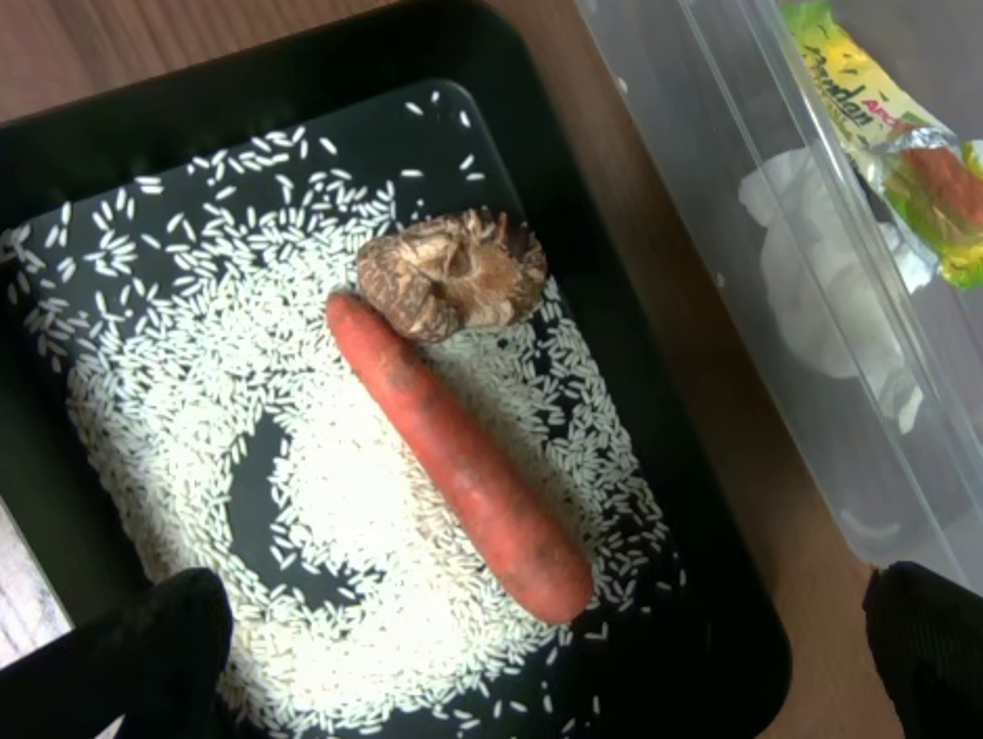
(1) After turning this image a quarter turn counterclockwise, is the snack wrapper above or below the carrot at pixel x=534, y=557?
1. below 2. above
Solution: 2.
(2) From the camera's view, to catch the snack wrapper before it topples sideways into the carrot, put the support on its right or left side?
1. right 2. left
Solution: 2.
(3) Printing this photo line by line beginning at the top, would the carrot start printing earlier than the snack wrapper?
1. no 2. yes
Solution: 1.
